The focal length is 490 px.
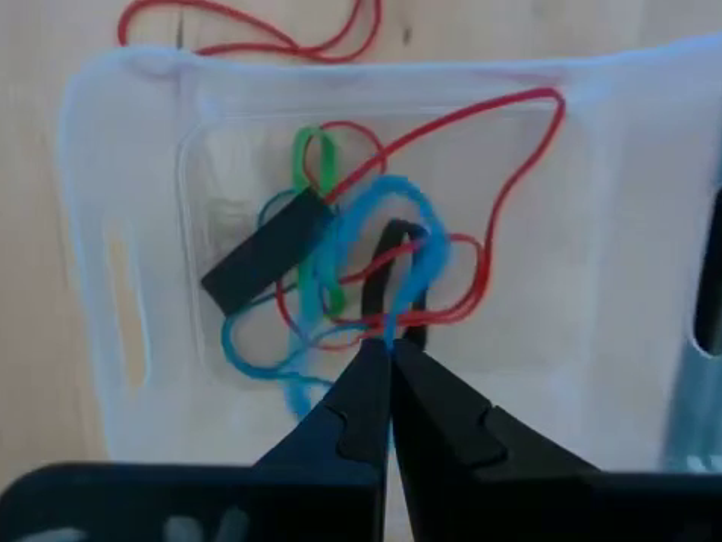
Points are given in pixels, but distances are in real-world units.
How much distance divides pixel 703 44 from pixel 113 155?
0.24 metres

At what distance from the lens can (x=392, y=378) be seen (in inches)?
3.42

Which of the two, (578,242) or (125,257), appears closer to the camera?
(125,257)

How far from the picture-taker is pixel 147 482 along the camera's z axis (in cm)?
3.4

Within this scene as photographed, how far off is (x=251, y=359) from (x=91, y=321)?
68 millimetres

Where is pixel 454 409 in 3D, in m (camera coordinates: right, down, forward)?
(0.014, 0.020, 0.073)

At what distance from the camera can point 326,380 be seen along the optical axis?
0.22 meters

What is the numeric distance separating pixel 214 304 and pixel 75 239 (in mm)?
61

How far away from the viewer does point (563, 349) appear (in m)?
0.23

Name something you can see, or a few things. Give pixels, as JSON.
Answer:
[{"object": "clear bin", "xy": [446, 258]}]

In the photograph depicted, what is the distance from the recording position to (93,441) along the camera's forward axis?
0.678ft

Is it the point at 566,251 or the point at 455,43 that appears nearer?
the point at 455,43

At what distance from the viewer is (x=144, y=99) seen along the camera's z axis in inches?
7.21

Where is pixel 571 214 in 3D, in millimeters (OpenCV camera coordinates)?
(90, -24, 218)

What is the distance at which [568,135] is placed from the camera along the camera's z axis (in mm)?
211

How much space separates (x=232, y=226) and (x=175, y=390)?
0.250 feet

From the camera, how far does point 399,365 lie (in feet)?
0.30
